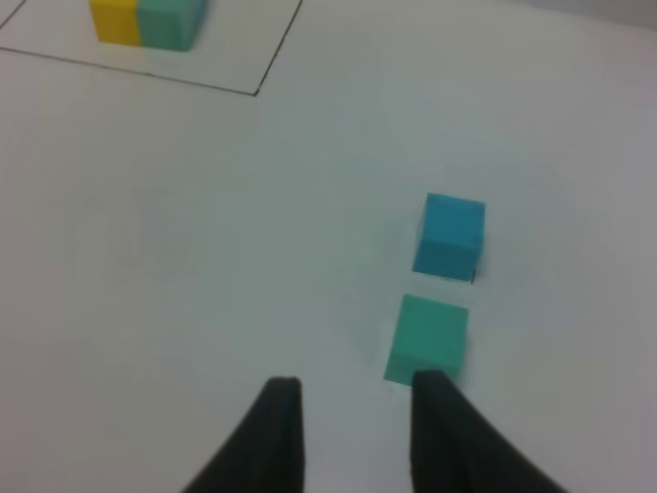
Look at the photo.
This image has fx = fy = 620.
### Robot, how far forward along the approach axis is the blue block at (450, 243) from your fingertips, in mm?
About 273 millimetres.

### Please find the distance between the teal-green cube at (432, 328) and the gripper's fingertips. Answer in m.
About 0.249 metres.

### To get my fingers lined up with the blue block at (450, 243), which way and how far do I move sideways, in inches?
3.3 inches right.

